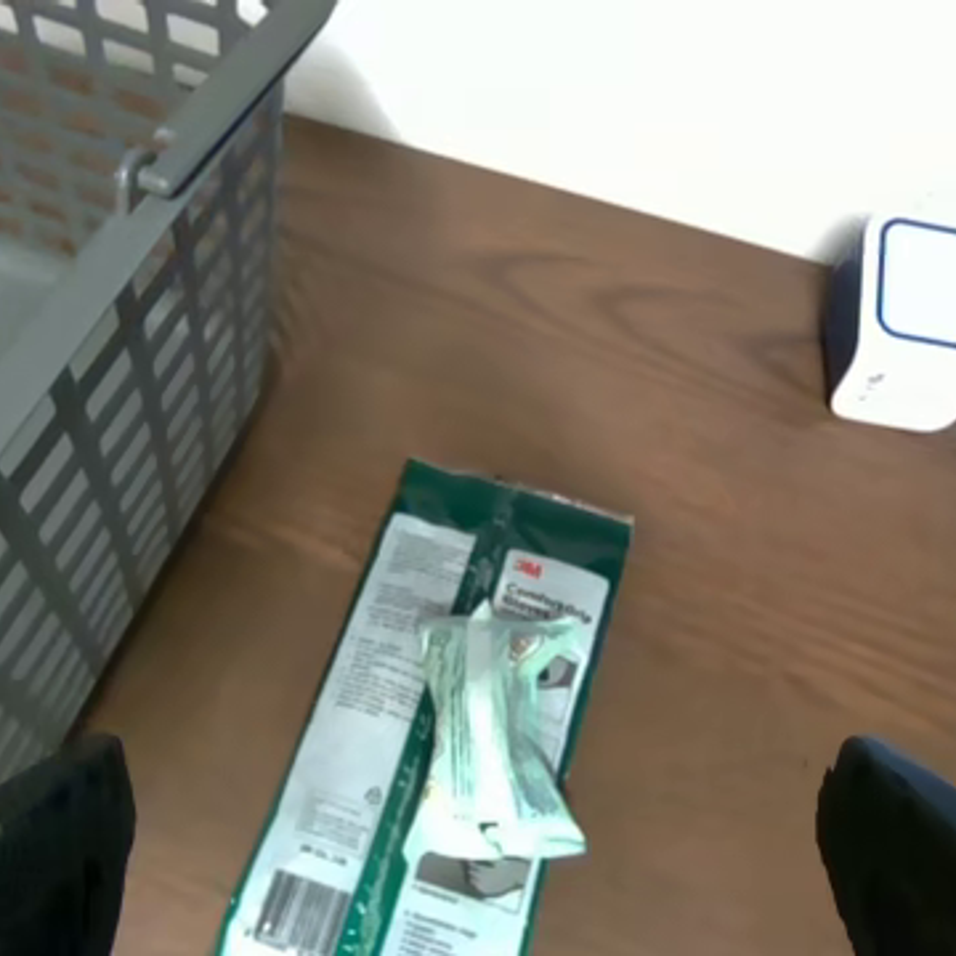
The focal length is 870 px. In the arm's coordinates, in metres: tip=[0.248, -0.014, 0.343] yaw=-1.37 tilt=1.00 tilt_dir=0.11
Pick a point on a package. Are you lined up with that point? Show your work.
Package: pixel (349, 893)
Where the gripper would land if lowered straight down: (350, 940)
Offset right in the image ≈ -0.003 m
Offset up in the image ≈ 0.019 m
Image right, in the arm's axes = (cos(yaw), sin(yaw)) = (cos(-1.37), sin(-1.37)) = (0.199, -0.980)
Image up, in the arm's axes = (-sin(yaw), cos(yaw)) = (0.980, 0.199)
Move = offset right * image right + offset up * image up = -0.003 * (0.199, -0.980) + 0.019 * (0.980, 0.199) = (0.018, 0.007) m
Target = tip + move = (0.248, -0.014) + (0.018, 0.007) = (0.266, -0.007) m
Length of the move = sqrt(0.018^2 + 0.007^2) = 0.019 m
Lined up (within 0.02 m)? 0.019 < 0.02, so yes
